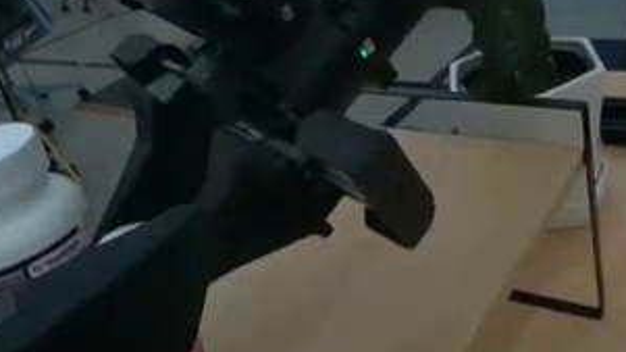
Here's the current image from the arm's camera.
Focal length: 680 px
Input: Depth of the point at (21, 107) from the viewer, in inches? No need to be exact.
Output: 136 in
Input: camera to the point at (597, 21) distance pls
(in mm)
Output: 2931 mm
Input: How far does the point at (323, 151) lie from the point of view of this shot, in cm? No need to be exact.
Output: 22 cm
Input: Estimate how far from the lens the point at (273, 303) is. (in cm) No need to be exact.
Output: 38 cm
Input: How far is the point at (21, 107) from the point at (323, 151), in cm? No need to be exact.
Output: 355 cm
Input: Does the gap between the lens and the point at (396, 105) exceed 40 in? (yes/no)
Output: no
